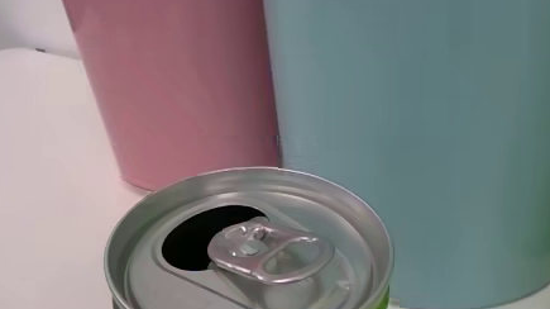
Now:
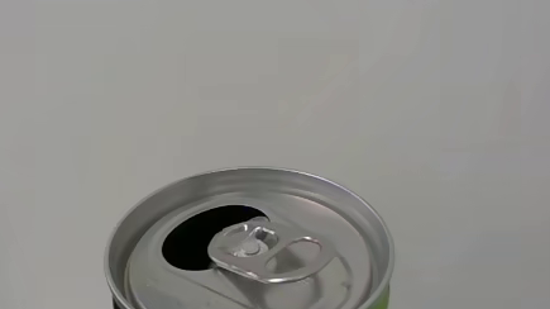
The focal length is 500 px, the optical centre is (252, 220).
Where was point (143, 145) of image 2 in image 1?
out of view
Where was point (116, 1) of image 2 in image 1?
out of view
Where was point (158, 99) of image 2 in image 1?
out of view
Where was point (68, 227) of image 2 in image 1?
out of view
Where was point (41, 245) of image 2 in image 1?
out of view
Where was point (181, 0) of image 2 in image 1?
out of view
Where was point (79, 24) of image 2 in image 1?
out of view
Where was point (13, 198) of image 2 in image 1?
out of view
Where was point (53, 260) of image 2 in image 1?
out of view
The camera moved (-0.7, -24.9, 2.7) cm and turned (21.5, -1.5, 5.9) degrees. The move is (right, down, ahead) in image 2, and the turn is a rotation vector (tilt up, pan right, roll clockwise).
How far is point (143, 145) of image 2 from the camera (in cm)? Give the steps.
Match in image 1: out of view, so can't triangulate
Depth by eye ≈ 34.6 cm
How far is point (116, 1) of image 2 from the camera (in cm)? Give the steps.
Match in image 1: out of view, so can't triangulate
Depth by eye ≈ 31.7 cm
